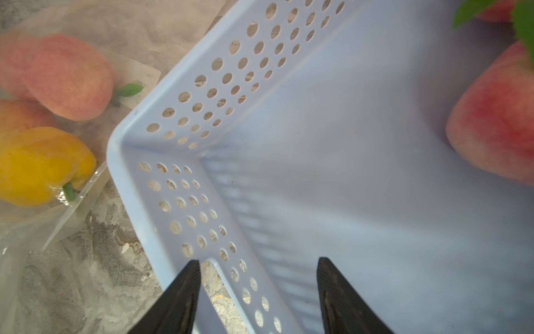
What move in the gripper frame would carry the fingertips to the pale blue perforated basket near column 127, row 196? Left by 7.4 centimeters, up by 2.5 centimeters, forward by 2.5 centimeters
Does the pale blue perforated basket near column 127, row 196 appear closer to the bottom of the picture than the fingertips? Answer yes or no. No
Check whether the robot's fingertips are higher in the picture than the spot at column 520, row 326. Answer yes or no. Yes
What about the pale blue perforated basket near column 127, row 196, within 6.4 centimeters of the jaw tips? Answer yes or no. No
